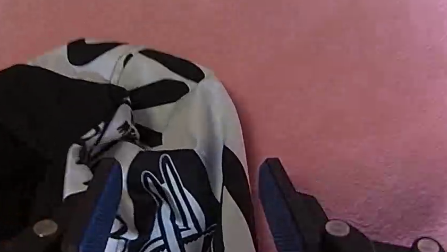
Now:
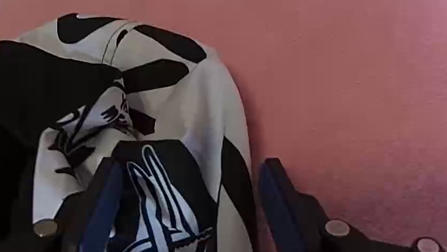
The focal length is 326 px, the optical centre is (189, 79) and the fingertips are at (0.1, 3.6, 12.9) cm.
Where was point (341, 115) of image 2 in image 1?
[326, 122]
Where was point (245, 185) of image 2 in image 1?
[244, 187]
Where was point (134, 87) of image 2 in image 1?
[140, 104]
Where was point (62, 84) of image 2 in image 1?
[76, 103]
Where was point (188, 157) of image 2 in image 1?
[198, 163]
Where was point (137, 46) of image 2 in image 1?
[142, 68]
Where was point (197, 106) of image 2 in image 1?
[202, 120]
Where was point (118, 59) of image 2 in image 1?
[125, 80]
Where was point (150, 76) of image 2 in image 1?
[155, 94]
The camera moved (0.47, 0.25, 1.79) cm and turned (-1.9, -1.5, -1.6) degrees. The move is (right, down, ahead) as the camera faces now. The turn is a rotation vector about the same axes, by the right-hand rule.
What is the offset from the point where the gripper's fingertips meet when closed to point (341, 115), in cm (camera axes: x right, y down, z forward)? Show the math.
In image 1: (326, 122)
Lens distortion: too large to triangulate
Estimated depth ≈ 12.9 cm
Right of the camera ≈ 6.5 cm
Down from the camera ≈ 1.5 cm
Offset = (right, down, depth) - fingertips = (6.5, 1.5, 12.9) - (0.1, 3.6, 12.9) = (6.4, -2.1, 0.0) cm
Between the fingers? no
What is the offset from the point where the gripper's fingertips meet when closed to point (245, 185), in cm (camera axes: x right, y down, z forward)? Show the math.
In image 1: (244, 187)
Lens distortion: small
Corrected for the turn = (244, 187) rotated by (1.9, 1.5, 1.6) degrees = (249, 177)
Disparity in y = 177 - 185 = -8 px, too small to triangulate
Estimated depth ≈ 12.1 cm
Right of the camera ≈ 2.2 cm
Down from the camera ≈ 4.1 cm
Offset = (right, down, depth) - fingertips = (2.2, 4.1, 12.1) - (0.1, 3.6, 12.9) = (2.1, 0.5, -0.8) cm
Between the fingers? maybe
